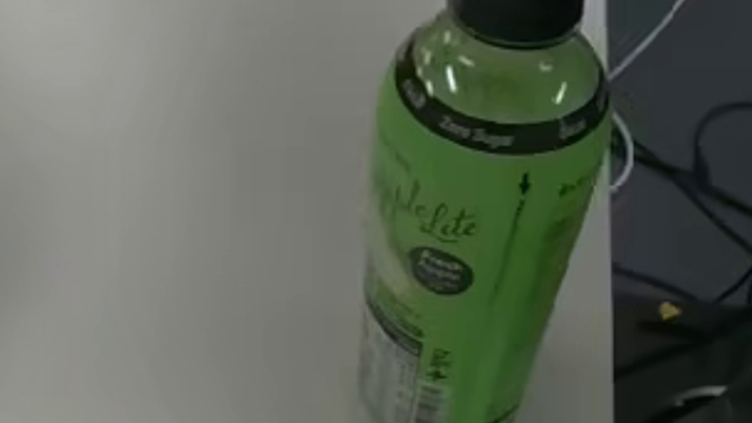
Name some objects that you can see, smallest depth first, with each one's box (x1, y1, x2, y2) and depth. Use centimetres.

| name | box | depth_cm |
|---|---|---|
| black cable | [611, 262, 703, 304] | 133.4 |
| white cable | [611, 111, 636, 195] | 144.5 |

